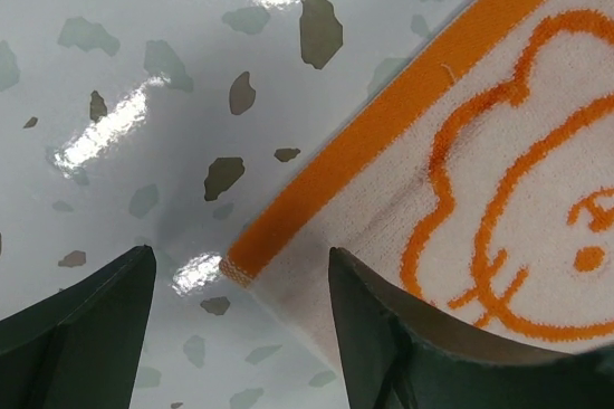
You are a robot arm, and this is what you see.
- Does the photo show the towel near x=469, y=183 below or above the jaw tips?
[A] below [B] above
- [B]
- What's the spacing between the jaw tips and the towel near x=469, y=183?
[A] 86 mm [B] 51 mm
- [A]
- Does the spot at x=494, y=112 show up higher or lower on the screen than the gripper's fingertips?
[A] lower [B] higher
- [B]
